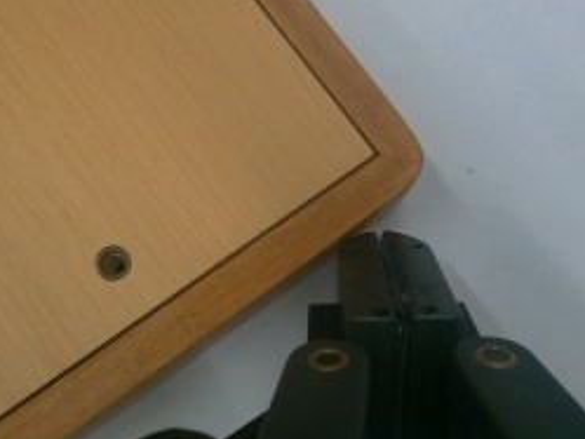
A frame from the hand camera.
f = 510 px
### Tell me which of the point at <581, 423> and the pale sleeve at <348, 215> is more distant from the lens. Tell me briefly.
This image doesn't seem to have a pale sleeve in it.

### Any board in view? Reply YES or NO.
YES

